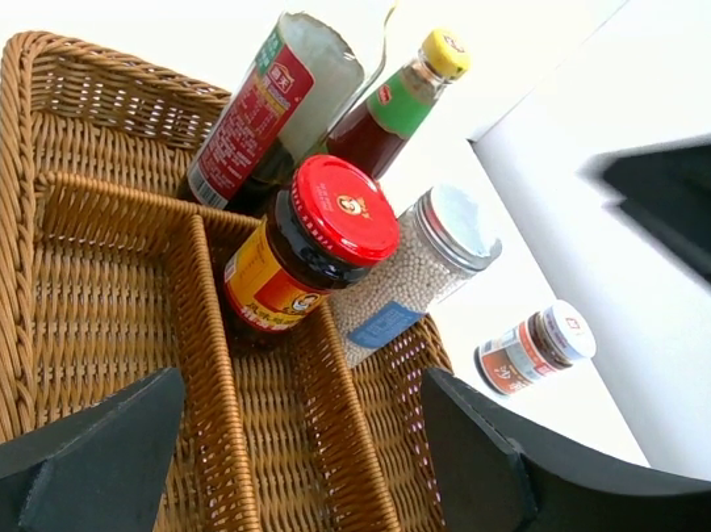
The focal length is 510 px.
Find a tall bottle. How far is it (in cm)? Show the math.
Position in the image: (318, 59)
Endpoints: (247, 74), (331, 125)
Apparent size = sqrt((331 - 247)^2 + (125 - 74)^2) = 98 px
Real size ≈ 5.7 cm
Distance from the camera = focal length * real size / apparent size = 510 * 5.7 / 98 = 29.7 cm
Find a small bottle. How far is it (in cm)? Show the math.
Position in the image: (552, 340)
Endpoints: (483, 378), (585, 323)
Apparent size = sqrt((585 - 483)^2 + (378 - 323)^2) = 116 px
Real size ≈ 10.8 cm
Distance from the camera = focal length * real size / apparent size = 510 * 10.8 / 116 = 47.5 cm
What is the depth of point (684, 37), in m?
0.659
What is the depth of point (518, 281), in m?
0.681
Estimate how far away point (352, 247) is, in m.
0.254
